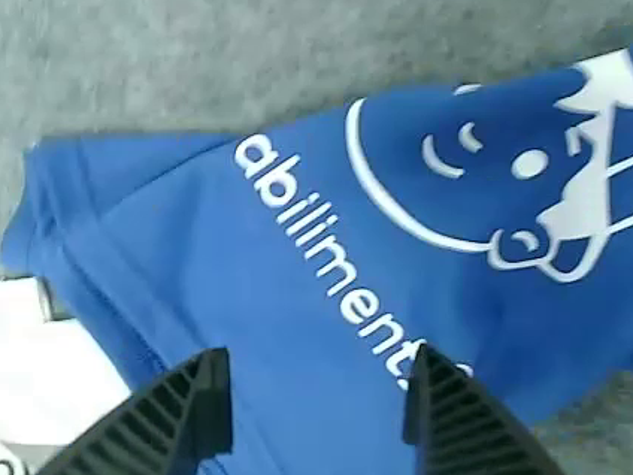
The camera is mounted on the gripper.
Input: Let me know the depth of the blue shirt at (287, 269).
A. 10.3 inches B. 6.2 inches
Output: A
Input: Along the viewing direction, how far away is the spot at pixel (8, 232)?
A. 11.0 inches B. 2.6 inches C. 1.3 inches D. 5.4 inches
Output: A
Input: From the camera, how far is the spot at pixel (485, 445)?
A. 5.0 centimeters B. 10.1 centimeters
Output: B
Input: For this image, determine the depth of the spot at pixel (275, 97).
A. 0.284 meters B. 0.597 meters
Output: A
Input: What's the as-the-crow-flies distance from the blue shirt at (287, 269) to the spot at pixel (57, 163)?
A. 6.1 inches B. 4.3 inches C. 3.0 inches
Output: B
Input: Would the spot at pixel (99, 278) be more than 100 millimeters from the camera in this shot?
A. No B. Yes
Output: B
